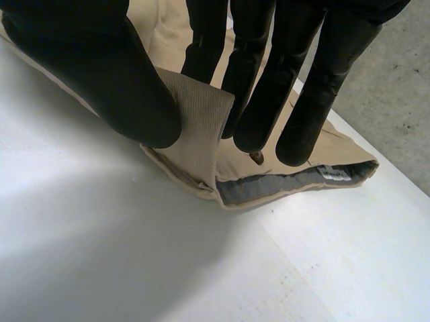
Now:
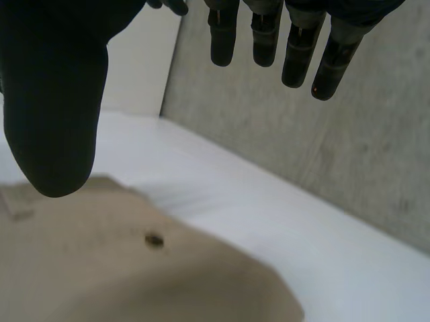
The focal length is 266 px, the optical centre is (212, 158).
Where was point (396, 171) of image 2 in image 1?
out of view
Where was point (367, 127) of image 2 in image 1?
[423, 87]
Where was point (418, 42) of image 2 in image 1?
out of view
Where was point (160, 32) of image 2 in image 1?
out of view
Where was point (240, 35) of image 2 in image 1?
out of view
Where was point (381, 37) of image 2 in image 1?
out of view
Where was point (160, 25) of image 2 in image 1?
out of view
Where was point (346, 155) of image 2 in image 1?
[390, 114]
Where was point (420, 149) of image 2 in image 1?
out of view
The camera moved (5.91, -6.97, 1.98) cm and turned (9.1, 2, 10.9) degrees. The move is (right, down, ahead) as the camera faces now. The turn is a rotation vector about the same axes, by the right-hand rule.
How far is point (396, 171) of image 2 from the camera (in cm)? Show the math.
In image 1: out of view, so can't triangulate
Depth ≈ 54.1 cm
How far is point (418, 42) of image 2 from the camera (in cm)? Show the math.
In image 1: out of view, so can't triangulate
Depth ≈ 49.6 cm
